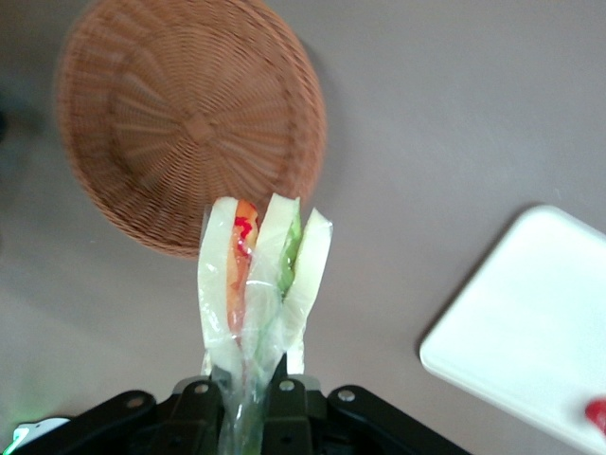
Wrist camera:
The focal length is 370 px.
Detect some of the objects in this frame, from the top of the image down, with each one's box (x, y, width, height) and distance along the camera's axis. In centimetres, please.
- brown wicker basket: [58, 0, 268, 257], 42.2 cm
- white cutting board: [420, 206, 186, 248], 49.2 cm

